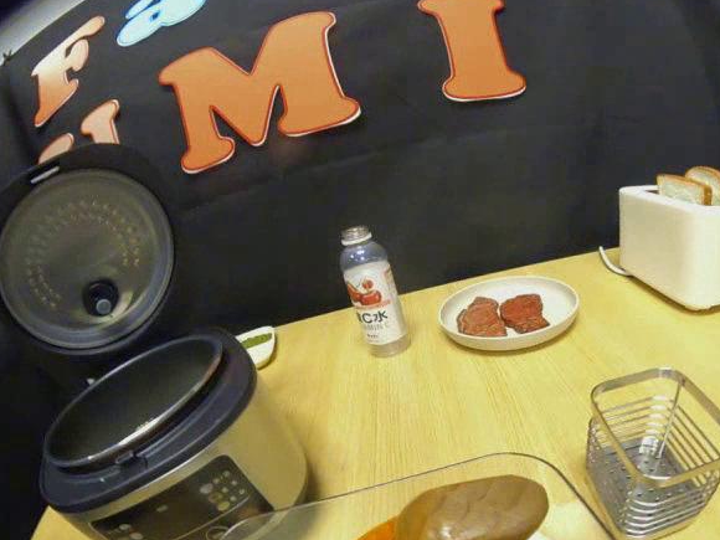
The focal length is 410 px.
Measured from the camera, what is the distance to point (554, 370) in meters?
0.385

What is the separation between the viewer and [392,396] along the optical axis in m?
0.442

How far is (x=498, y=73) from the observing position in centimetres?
66.5

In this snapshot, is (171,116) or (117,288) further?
(171,116)

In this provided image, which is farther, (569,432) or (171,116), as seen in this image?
(171,116)

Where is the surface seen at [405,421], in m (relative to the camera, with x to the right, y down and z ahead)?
(0.045, 0.179, 0.384)

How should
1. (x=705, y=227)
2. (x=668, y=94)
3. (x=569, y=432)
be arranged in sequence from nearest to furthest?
(x=569, y=432) → (x=705, y=227) → (x=668, y=94)

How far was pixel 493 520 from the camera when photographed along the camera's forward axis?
0.073 metres

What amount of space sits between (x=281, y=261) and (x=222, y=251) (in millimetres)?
129

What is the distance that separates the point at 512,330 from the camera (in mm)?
497

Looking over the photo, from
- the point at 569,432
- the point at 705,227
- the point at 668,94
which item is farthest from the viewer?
the point at 668,94

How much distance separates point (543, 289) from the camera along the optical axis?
1.861 feet

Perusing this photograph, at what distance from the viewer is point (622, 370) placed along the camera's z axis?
1.110 ft

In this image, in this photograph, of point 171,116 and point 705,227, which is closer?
point 705,227

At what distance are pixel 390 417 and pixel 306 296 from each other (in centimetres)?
46.4

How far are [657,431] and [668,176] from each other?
16.83 inches

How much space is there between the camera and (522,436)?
30.5cm

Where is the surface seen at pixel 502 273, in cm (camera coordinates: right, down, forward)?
(27.6, 0.3, 74.3)

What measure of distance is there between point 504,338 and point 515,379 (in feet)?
0.220

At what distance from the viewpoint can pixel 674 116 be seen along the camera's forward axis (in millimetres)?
641

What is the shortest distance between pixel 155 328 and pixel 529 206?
704 millimetres

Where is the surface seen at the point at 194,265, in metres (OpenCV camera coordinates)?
(-0.359, -0.026, 0.810)

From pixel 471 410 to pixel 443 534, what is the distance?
324mm
